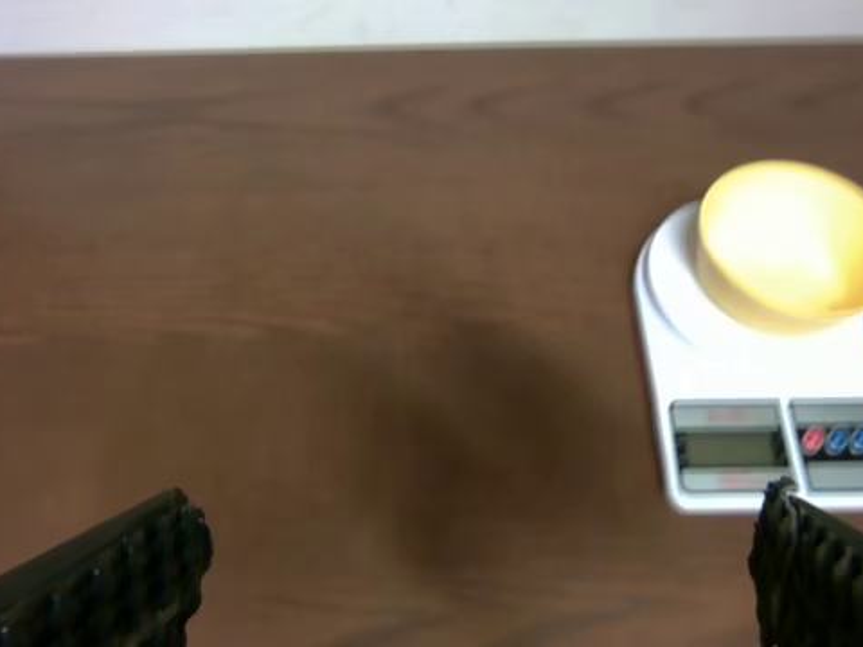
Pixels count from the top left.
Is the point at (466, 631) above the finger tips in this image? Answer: no
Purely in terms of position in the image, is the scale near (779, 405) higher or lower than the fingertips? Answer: higher
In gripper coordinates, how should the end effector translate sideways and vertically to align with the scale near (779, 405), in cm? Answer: right by 18.1 cm; down by 12.8 cm
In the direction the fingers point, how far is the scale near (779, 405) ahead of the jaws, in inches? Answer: 8.9 in
